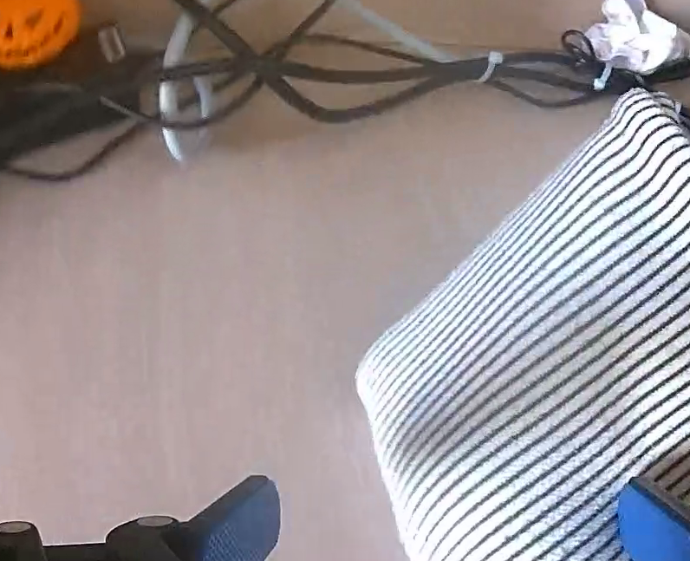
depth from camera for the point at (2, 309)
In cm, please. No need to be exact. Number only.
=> 26
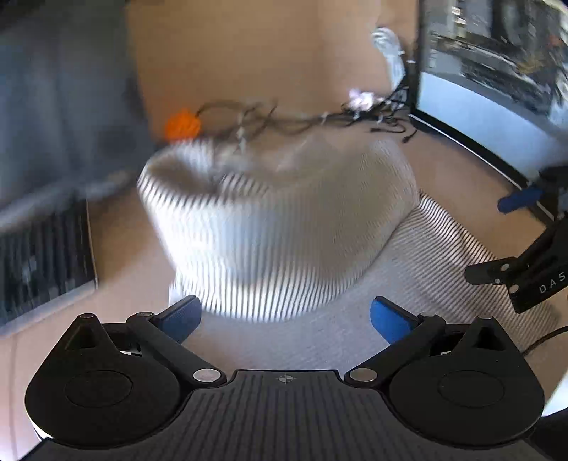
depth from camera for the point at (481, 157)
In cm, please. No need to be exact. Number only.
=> 34
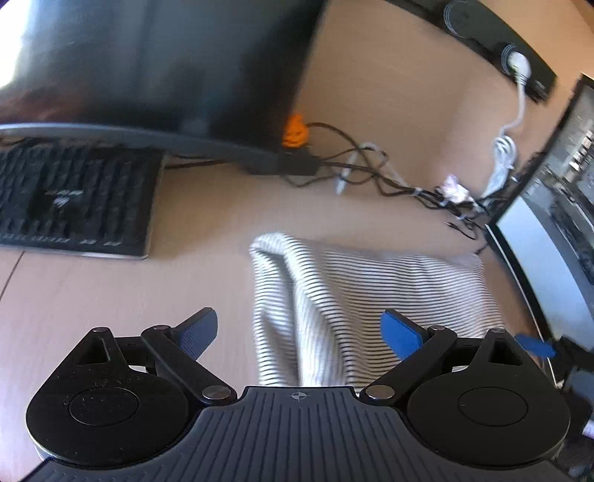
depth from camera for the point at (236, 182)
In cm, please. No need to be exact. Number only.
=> 35
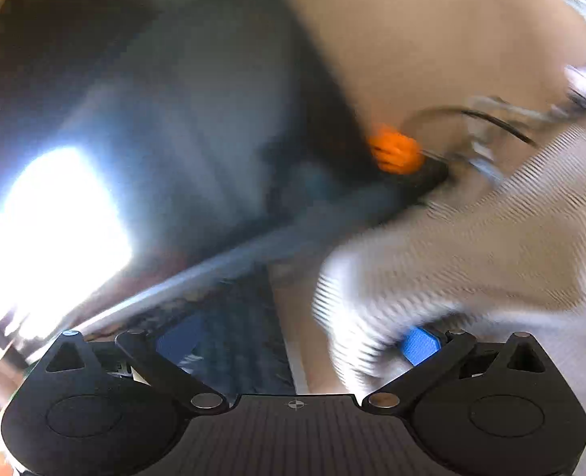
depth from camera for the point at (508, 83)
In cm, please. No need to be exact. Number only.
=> 27
